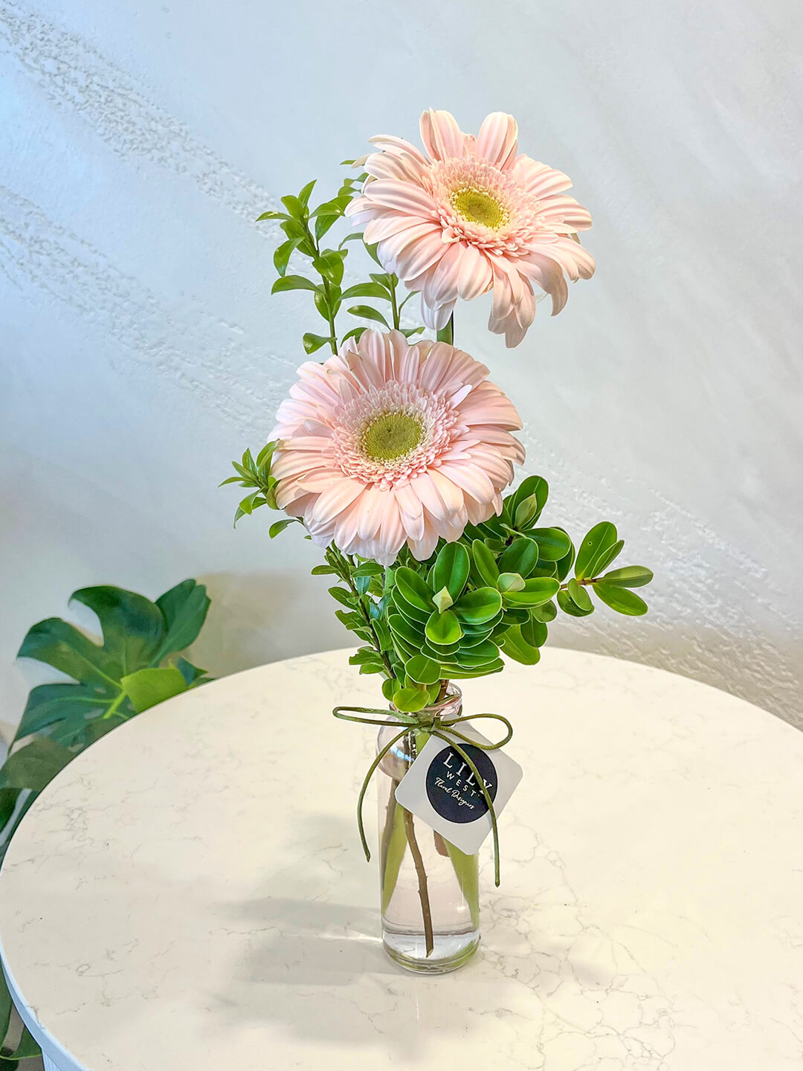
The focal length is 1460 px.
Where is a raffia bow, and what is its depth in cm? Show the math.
Position in the image: (433, 729)
Endpoints: (332, 712), (484, 781)
Span in pixels = √((484 − 332)² + (781 − 712)²) = 167 px
True span ≈ 7.4 cm
Depth = focal length × true span / span in pixels = 1460 × 7.4 / 167 = 64.7 cm
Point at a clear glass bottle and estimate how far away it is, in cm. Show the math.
Position in the image: (422, 871)
Endpoints: (396, 725), (437, 971)
Span in pixels = √((437 − 396)² + (971 − 725)²) = 249 px
True span ≈ 11.5 cm
Depth = focal length × true span / span in pixels = 1460 × 11.5 / 249 = 67.4 cm
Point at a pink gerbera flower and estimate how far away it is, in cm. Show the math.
Position in the image: (393, 447)
Endpoints: (273, 472), (520, 419)
Span in pixels = √((520 − 273)² + (472 − 419)²) = 253 px
True span ≈ 10.1 cm
Depth = focal length × true span / span in pixels = 1460 × 10.1 / 253 = 58.3 cm
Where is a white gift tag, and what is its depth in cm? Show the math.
Position in the image: (459, 788)
Endpoints: (407, 810), (517, 763)
Span in pixels = √((517 − 407)² + (810 − 763)²) = 120 px
True span ≈ 5.3 cm
Depth = focal length × true span / span in pixels = 1460 × 5.3 / 120 = 64.5 cm
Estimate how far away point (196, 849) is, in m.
0.769
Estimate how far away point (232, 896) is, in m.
0.732
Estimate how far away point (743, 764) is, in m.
0.834
